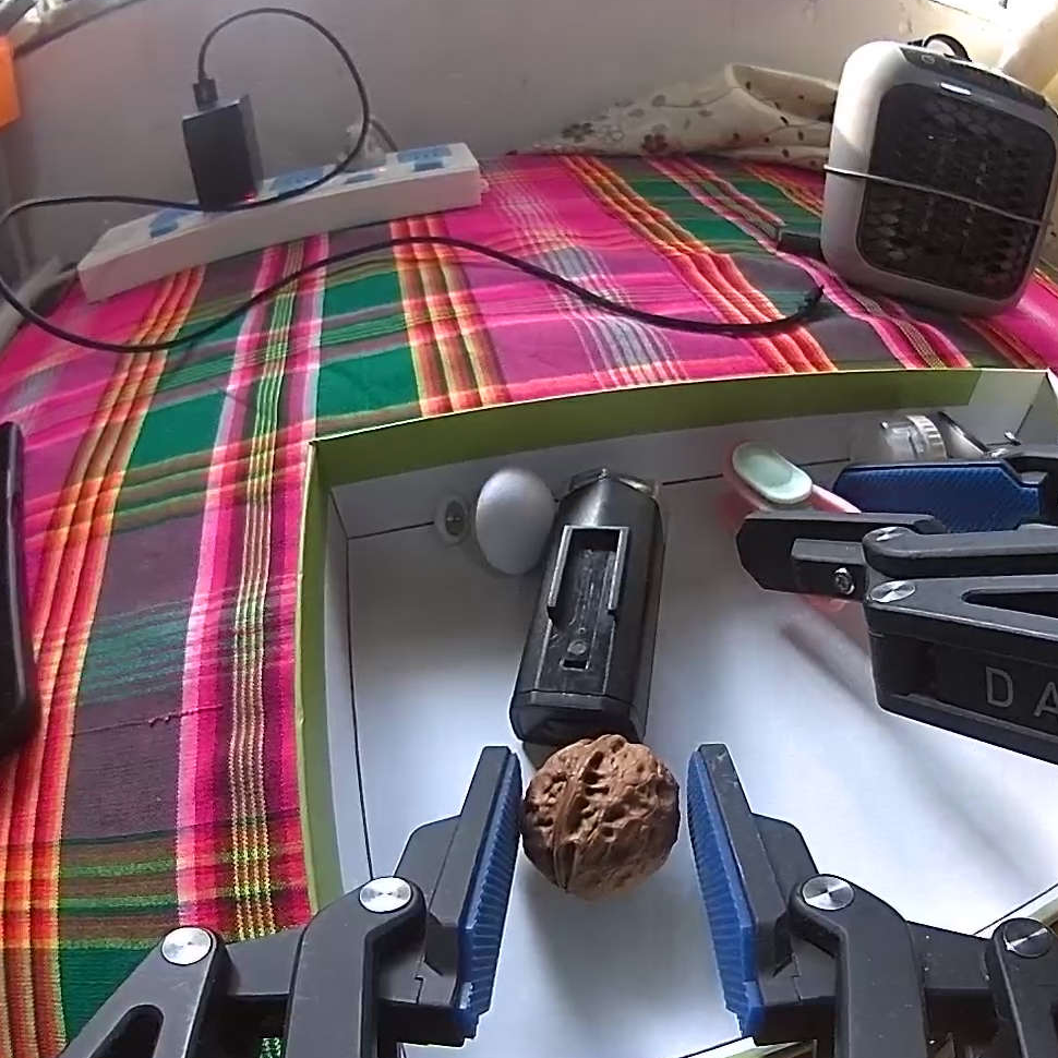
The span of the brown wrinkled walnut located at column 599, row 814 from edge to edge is 2.8 centimeters.
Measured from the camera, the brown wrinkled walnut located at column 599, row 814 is 10.6 centimeters away.
